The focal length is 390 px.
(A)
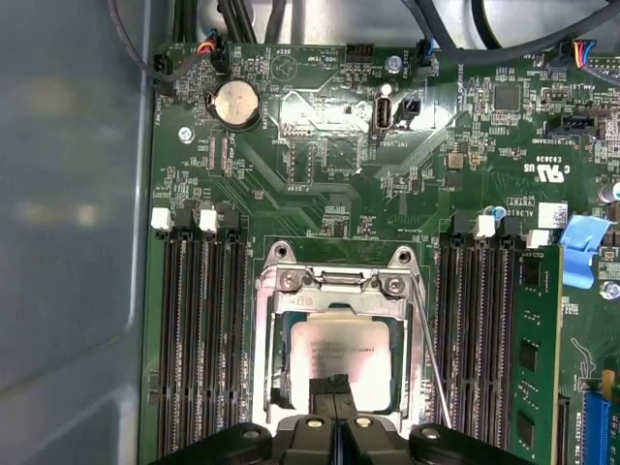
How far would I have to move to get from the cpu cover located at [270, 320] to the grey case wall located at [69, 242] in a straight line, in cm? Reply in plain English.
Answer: The cpu cover located at [270, 320] and the grey case wall located at [69, 242] sit about 8.5 cm from each other.
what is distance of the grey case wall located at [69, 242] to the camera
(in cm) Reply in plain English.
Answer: Looking through the camera, the grey case wall located at [69, 242] is about 12.7 cm away.
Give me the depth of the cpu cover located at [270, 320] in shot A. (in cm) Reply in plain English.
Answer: Relative to the camera, the cpu cover located at [270, 320] in shot A sits at a depth of 17.1 cm.
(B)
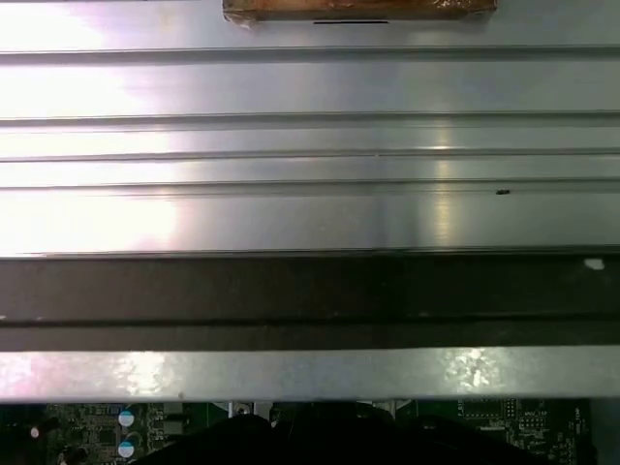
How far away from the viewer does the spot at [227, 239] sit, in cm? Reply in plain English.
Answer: The spot at [227, 239] lies at roughly 23.4 cm from the camera.
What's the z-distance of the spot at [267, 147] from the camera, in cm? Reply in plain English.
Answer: The distance between the lens and the spot at [267, 147] is 23.1 cm.
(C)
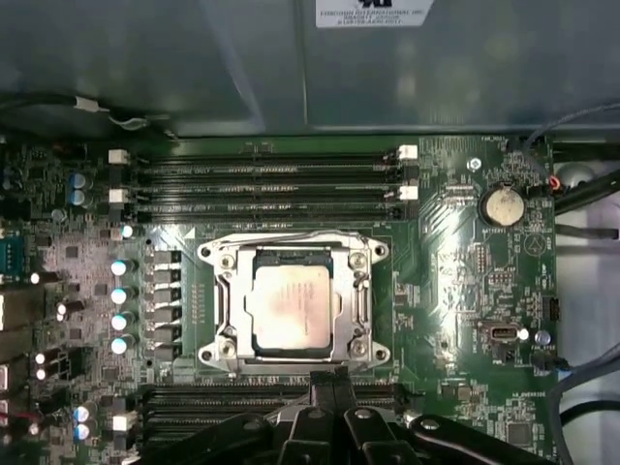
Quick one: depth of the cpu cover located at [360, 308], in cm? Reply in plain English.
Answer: From the lens, the cpu cover located at [360, 308] is about 20.1 cm away.
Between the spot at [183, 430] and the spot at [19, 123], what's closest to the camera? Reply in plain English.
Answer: Between the spot at [183, 430] and the spot at [19, 123], the one closer to the camera is the spot at [19, 123].
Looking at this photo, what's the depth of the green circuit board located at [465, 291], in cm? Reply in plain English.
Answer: In this image, the depth of the green circuit board located at [465, 291] is roughly 20.7 cm.
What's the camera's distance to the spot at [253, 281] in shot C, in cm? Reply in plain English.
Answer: The distance between the lens and the spot at [253, 281] in shot C is 20.2 cm.
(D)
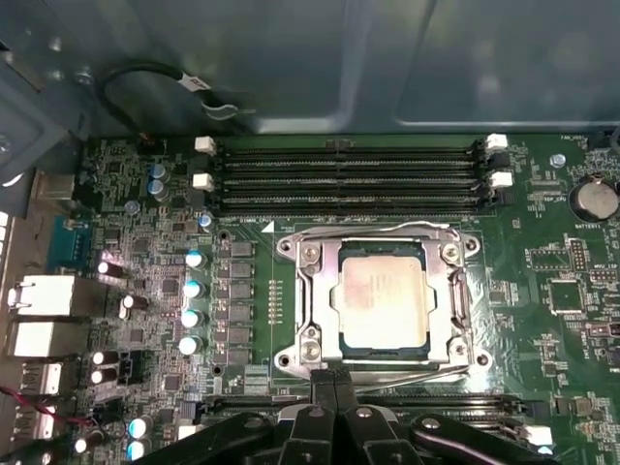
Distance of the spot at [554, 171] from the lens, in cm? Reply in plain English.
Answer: The distance between the lens and the spot at [554, 171] is 20.4 cm.
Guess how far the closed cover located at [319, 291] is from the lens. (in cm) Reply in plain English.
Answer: The closed cover located at [319, 291] has a depth from the camera of 18.5 cm.
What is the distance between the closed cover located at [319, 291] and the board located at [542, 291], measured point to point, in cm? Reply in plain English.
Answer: The distance separating the closed cover located at [319, 291] and the board located at [542, 291] is roughly 11.2 cm.
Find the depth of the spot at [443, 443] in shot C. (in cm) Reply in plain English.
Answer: The camera sees the spot at [443, 443] in shot C at a depth of 10.2 cm.
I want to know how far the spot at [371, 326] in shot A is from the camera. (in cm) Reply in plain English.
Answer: The spot at [371, 326] in shot A sits 16.6 cm from the camera.
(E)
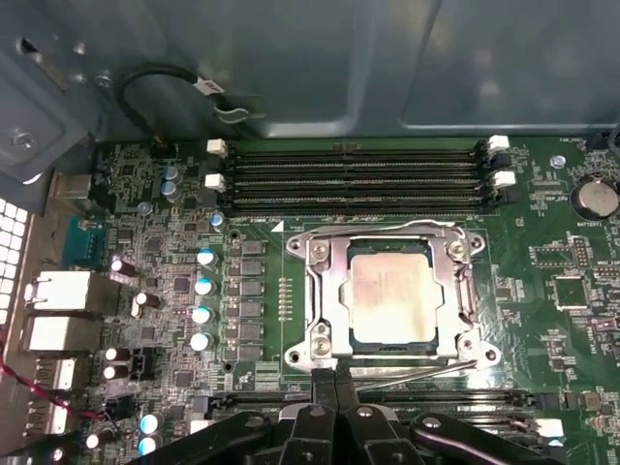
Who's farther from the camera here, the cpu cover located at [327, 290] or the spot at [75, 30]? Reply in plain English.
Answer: Measured from the camera, the farther of the cpu cover located at [327, 290] and the spot at [75, 30] is the cpu cover located at [327, 290].
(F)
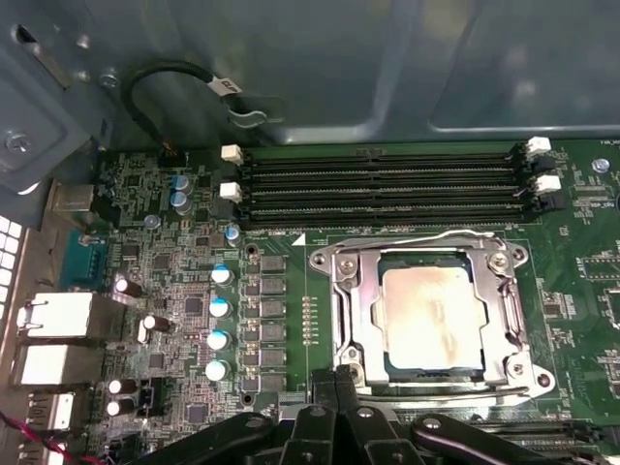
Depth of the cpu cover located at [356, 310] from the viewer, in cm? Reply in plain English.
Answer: The cpu cover located at [356, 310] is at a depth of 16.8 cm.
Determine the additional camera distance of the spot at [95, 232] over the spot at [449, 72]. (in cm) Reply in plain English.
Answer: The offset in depth of the spot at [95, 232] relative to the spot at [449, 72] is 2.8 cm.
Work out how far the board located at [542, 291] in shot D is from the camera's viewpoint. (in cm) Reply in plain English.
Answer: The depth of the board located at [542, 291] in shot D is 18.9 cm.
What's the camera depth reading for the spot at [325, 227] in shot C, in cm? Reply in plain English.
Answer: The spot at [325, 227] in shot C appears at a camera distance of 20.7 cm.
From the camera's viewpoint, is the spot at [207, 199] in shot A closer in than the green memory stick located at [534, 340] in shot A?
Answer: No
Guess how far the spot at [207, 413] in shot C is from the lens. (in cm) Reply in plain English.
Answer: Seen from the camera, the spot at [207, 413] in shot C lies at a depth of 20.5 cm.
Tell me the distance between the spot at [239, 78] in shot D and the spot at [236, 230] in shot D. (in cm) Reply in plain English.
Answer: The direct distance between the spot at [239, 78] in shot D and the spot at [236, 230] in shot D works out to 7.3 cm.
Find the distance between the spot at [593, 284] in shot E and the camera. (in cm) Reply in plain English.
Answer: Along the camera's viewing axis, the spot at [593, 284] in shot E is 19.3 cm out.
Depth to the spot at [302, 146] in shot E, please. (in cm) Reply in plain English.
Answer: From where the picture was taken, the spot at [302, 146] in shot E is about 21.6 cm away.
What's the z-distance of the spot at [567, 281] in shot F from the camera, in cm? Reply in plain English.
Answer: The camera sees the spot at [567, 281] in shot F at a depth of 17.7 cm.
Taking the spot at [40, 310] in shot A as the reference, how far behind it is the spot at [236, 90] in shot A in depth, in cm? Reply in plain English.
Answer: From the camera, the spot at [236, 90] in shot A is more distant than the spot at [40, 310] in shot A by 5.8 cm.
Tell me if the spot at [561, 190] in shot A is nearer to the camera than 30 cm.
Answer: Yes
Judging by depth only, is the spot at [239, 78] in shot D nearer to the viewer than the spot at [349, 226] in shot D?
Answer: Yes
